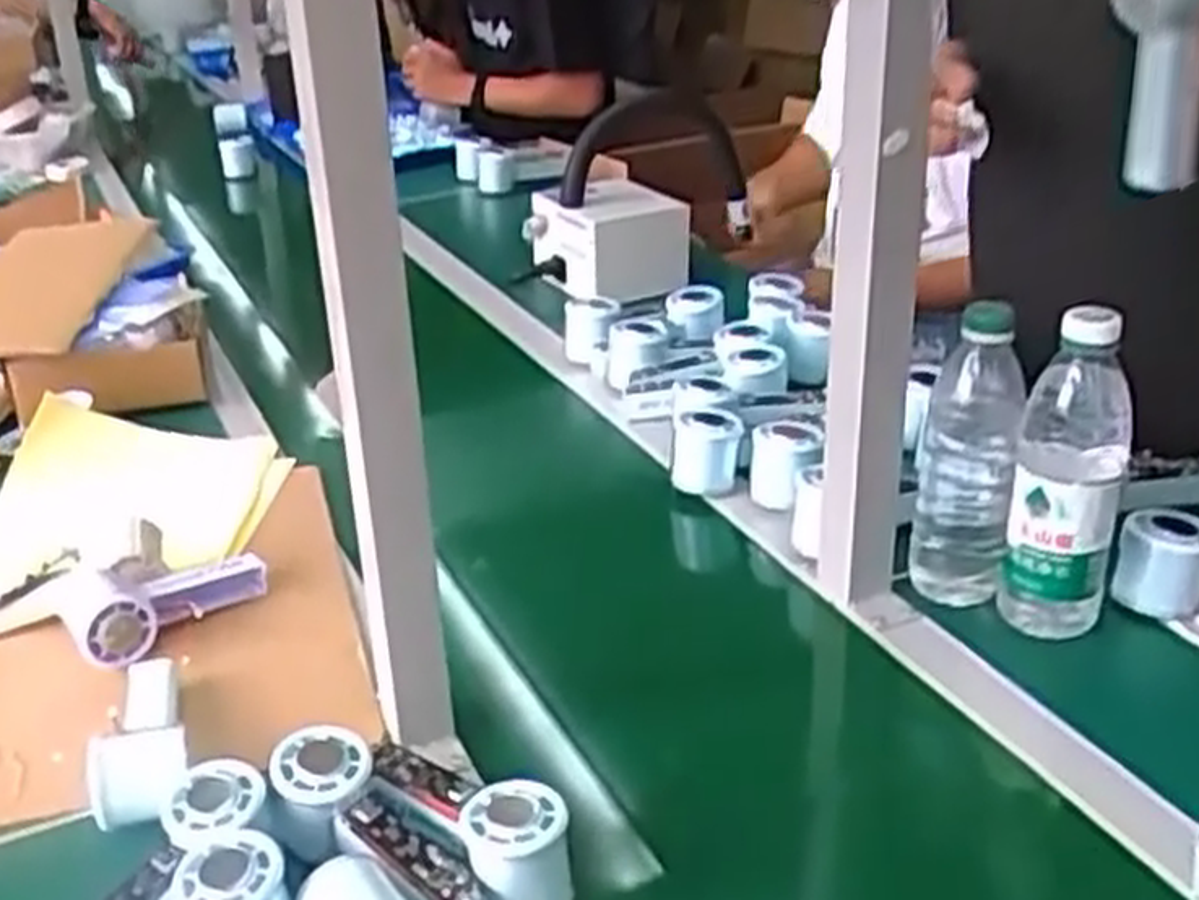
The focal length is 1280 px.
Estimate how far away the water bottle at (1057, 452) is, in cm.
84.0
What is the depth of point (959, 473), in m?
0.860
